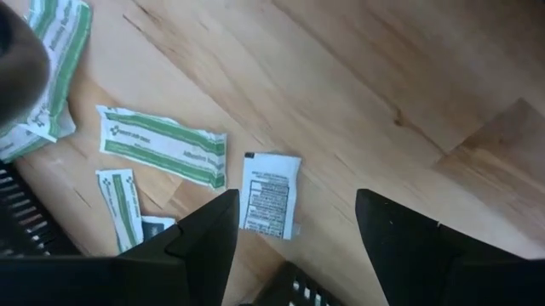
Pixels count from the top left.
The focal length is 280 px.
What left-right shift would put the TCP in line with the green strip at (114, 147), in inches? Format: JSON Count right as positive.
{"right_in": -4.3}
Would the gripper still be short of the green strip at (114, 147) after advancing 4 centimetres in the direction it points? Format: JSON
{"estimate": true}
